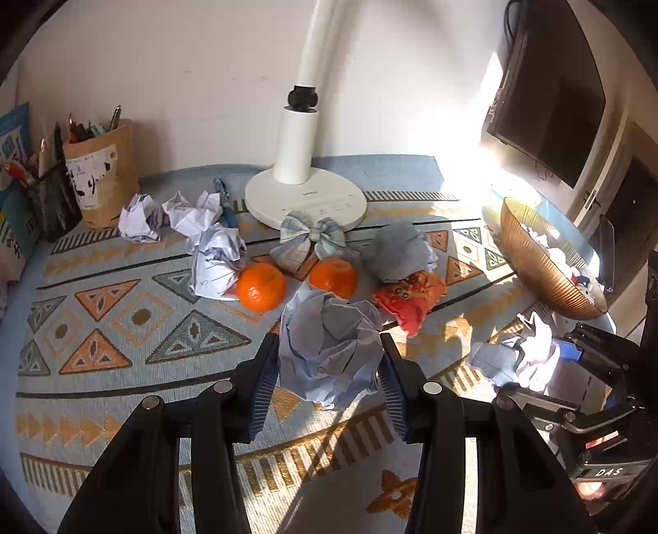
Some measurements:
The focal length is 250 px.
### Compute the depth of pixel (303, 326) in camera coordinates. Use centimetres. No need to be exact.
10 centimetres.

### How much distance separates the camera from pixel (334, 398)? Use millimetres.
98 millimetres.

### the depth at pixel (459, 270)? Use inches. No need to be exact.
11 inches.

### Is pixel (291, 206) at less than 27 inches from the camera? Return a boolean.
True

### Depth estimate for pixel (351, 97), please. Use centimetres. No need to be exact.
32 centimetres.

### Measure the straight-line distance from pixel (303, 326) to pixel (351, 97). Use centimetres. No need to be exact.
37 centimetres.

